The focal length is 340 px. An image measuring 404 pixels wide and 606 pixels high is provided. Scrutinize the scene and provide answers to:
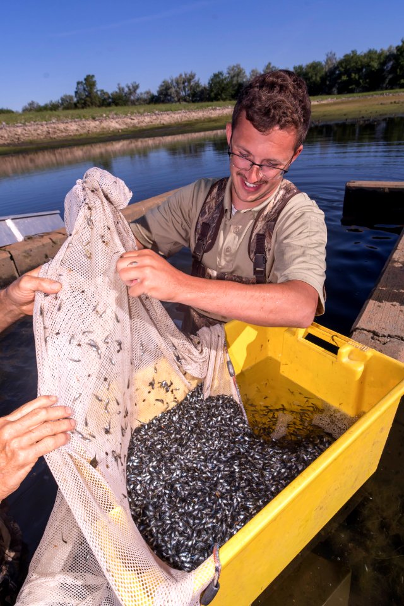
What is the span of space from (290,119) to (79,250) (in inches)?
61.5

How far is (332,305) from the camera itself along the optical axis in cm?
545

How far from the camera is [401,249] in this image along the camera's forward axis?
4.99 metres

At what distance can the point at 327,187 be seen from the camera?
1100cm

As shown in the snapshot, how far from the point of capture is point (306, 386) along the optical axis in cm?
296

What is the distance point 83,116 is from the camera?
142ft

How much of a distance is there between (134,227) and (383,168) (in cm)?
1245

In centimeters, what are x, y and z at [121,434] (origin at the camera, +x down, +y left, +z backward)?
(83, 51, -215)

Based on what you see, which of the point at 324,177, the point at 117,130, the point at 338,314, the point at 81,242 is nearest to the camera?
the point at 81,242

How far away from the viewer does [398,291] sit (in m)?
3.87

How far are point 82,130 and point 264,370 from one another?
42.7m

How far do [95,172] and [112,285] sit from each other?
0.70 meters

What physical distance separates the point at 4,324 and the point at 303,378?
92.2 inches

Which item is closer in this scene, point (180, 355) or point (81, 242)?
point (81, 242)

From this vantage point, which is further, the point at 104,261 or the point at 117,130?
the point at 117,130

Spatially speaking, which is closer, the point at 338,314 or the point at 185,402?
the point at 185,402

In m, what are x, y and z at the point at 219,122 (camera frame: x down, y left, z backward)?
(-22.17, -2.14, -42.06)

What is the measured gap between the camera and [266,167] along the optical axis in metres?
2.34

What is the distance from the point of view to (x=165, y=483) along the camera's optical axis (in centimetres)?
221

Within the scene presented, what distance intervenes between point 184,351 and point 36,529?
1.78m

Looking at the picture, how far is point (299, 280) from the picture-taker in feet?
7.03

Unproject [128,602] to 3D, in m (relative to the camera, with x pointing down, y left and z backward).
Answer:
(1.06, 0.26, -1.21)

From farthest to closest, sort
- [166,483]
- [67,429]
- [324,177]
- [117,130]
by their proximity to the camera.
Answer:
[117,130], [324,177], [166,483], [67,429]
